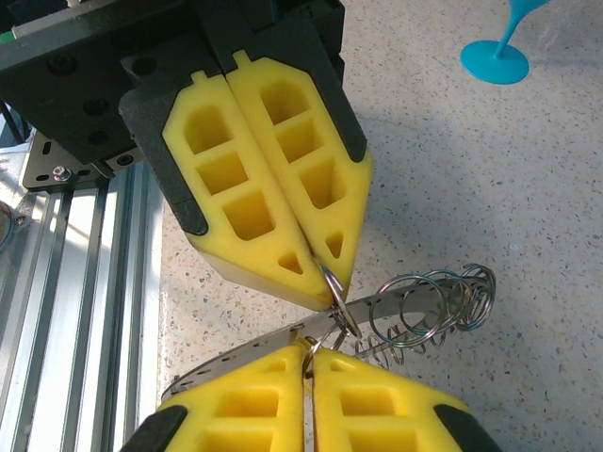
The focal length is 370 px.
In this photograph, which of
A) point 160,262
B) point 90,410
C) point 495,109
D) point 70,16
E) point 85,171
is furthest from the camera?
point 495,109

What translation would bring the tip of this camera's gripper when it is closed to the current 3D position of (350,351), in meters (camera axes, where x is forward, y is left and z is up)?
(0.157, -0.031, -0.048)

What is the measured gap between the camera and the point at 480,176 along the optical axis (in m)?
0.331

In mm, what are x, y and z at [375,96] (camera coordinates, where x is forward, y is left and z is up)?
(382, -75, 139)

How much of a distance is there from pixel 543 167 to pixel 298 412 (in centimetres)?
36.4

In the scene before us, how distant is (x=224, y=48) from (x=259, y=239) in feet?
0.163

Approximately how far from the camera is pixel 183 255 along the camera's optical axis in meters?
0.291

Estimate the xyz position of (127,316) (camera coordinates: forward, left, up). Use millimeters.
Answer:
(269, 129, -64)

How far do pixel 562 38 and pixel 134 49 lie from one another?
520 millimetres

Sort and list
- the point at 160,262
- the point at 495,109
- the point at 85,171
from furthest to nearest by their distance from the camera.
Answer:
the point at 495,109, the point at 85,171, the point at 160,262

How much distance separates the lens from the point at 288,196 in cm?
9.3

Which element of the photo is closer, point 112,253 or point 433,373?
point 433,373

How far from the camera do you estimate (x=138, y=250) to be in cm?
29.7

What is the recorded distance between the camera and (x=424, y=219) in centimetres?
30.8

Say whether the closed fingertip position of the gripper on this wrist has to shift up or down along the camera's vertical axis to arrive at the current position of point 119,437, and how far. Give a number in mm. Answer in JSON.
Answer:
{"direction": "down", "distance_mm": 97}

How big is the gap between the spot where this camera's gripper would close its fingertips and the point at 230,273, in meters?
0.031

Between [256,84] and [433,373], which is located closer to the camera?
[256,84]

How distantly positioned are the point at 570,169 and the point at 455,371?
22.5 cm

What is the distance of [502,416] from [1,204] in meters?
0.405

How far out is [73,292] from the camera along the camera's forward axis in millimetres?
276

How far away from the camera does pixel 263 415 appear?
72 millimetres

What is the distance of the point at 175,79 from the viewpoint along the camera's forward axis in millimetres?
92

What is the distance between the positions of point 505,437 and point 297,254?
0.739 ft

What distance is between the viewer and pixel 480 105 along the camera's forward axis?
37.6cm

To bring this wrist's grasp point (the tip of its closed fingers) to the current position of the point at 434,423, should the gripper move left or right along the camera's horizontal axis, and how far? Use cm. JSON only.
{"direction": "right", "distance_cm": 1.9}

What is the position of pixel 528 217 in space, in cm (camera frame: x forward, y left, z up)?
(30.9, -19.0, 1.0)

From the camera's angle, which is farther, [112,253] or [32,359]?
[112,253]
